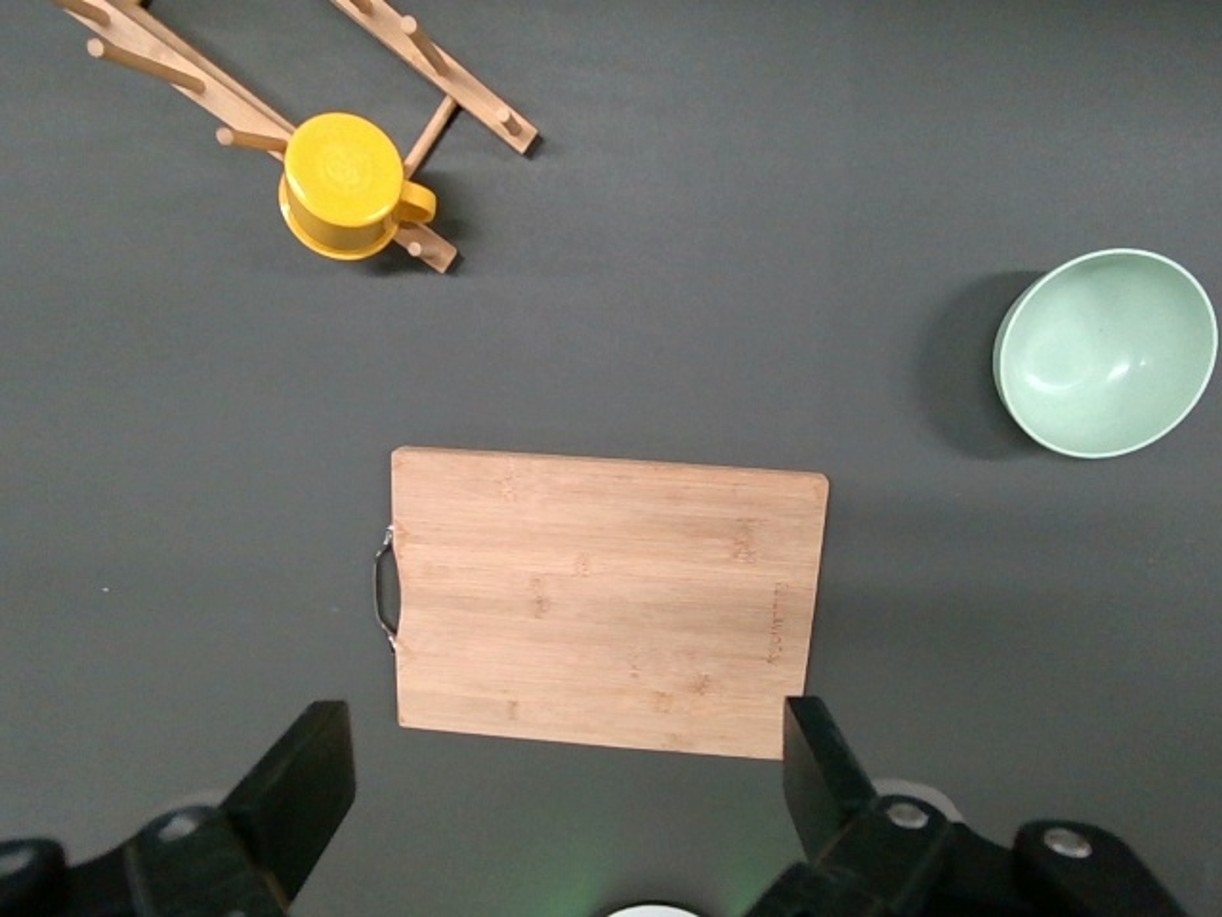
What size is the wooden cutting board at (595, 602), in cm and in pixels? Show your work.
Physical size: about 32.3 cm
Opposite edges: (402, 589), (812, 617)
Size in pixels = sqrt((812 - 402)^2 + (617 - 589)^2) = 411 px
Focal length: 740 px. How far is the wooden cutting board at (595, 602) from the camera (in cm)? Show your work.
Distance from the camera = focal length * physical size / size in pixels = 740 * 32.3 / 411 = 58.2 cm
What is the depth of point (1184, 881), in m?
0.615
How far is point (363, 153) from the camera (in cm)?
43.5
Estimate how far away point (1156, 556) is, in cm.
55.6
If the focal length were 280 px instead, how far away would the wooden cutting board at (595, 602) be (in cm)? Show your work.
Distance from the camera = focal length * physical size / size in pixels = 280 * 32.3 / 411 = 22.0 cm
